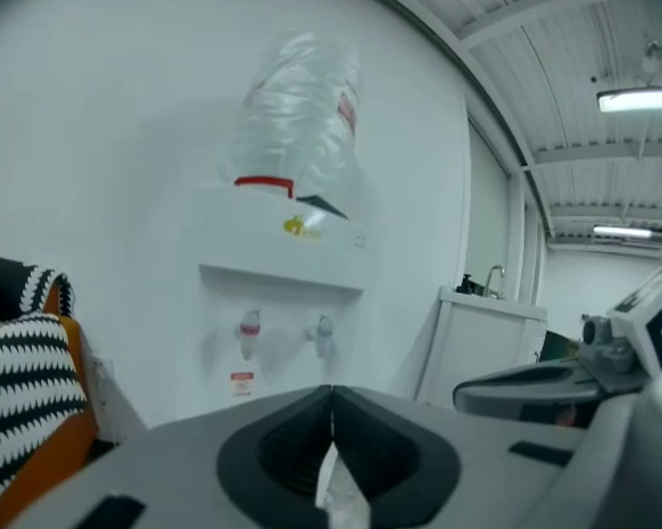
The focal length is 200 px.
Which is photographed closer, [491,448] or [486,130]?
[491,448]

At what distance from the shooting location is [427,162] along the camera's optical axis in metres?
0.900

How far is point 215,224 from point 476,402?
0.988 feet

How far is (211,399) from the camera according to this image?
23.3cm

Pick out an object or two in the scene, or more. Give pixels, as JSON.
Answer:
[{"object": "clear bottle", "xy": [303, 114]}]

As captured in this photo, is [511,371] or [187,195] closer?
[511,371]

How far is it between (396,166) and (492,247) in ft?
5.578

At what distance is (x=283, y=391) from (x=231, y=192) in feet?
1.028

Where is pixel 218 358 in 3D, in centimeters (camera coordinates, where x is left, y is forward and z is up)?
(16.3, 24.5, -13.1)

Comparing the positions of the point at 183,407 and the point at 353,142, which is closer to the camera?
the point at 183,407

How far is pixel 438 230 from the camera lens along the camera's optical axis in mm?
937

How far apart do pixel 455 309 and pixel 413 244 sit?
15.48 inches

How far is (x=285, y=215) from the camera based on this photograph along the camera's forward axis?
262 millimetres

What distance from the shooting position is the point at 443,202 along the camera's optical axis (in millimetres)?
961

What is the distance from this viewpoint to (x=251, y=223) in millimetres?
240

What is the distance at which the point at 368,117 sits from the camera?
72.8 cm

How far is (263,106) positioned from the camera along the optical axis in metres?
0.304

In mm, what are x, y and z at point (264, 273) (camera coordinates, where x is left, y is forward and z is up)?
(84, 248, -11)
